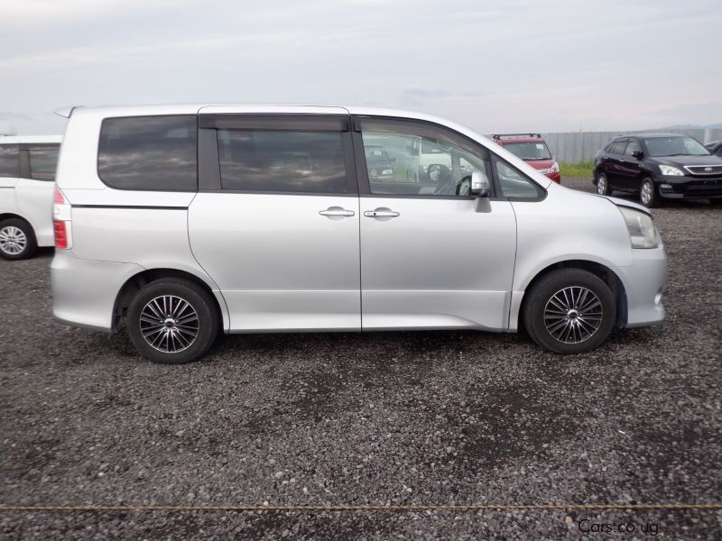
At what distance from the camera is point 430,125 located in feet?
14.2

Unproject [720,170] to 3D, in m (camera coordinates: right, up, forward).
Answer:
(7.51, 2.08, 12.02)

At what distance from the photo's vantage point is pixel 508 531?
96.4 inches

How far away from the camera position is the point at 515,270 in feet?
13.8

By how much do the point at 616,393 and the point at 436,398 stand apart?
1.17 meters

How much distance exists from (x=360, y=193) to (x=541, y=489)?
232cm

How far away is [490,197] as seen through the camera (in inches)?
167

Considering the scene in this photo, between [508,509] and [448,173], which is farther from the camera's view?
[448,173]

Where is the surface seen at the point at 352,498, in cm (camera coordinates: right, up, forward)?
(-4, -107, 271)

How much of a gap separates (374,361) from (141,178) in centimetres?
217

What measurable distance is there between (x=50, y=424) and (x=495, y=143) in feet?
11.8

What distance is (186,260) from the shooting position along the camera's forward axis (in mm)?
4113

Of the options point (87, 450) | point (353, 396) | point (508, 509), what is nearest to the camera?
point (508, 509)

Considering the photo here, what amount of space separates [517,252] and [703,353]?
1.65 meters

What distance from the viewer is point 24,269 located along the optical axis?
8328 mm

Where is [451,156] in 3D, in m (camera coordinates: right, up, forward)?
(0.68, 0.86, 4.32)

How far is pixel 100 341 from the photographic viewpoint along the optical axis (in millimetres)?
4980

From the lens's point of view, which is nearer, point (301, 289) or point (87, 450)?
point (87, 450)

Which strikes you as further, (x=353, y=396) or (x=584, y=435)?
(x=353, y=396)

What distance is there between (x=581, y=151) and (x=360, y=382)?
104 ft

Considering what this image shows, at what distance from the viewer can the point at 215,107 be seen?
13.9 feet

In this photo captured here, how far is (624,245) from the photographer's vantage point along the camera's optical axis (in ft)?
14.0

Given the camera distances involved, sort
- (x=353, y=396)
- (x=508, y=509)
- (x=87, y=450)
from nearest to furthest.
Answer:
(x=508, y=509) < (x=87, y=450) < (x=353, y=396)
